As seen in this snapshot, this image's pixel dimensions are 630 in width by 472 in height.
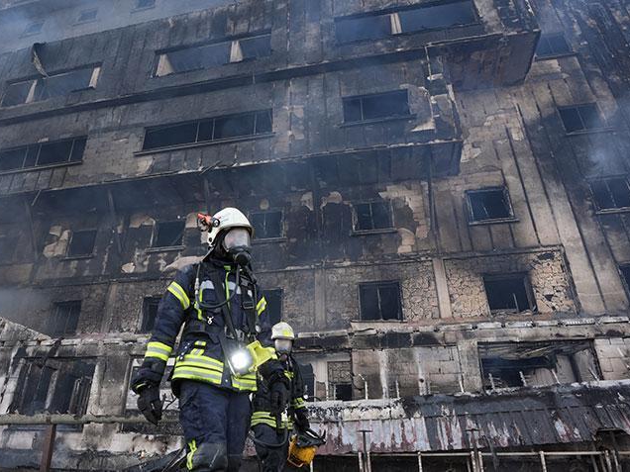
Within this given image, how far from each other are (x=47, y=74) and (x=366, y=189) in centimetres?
1473

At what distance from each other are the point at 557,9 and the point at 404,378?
51.3ft

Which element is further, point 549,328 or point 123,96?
point 123,96

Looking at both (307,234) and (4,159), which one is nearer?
(307,234)

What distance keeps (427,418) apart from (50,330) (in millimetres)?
11949

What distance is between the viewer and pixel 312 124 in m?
13.1

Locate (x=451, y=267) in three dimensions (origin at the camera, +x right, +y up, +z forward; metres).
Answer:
(3.91, -0.92, 11.37)

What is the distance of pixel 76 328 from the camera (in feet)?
40.7

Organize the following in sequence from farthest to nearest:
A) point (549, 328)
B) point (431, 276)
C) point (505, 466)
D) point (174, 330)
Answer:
point (431, 276)
point (549, 328)
point (505, 466)
point (174, 330)

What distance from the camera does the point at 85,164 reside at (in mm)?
14128

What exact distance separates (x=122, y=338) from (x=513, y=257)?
428 inches

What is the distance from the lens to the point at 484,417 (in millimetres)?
7028

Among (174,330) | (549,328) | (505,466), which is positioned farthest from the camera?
(549,328)

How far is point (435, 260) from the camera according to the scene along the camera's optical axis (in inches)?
453

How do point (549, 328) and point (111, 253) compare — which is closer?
point (549, 328)

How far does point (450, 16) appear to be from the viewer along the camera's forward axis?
46.9 ft

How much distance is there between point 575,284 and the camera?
35.1 ft

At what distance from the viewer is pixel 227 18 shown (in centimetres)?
1603

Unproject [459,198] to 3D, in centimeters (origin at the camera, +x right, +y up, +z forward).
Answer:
(451, 118, 1241)

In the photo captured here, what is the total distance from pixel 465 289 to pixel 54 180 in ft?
47.1

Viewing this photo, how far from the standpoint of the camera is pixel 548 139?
13044mm

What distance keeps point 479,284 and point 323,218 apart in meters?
5.01

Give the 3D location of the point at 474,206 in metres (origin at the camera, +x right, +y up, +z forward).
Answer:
(5.00, 0.92, 12.39)
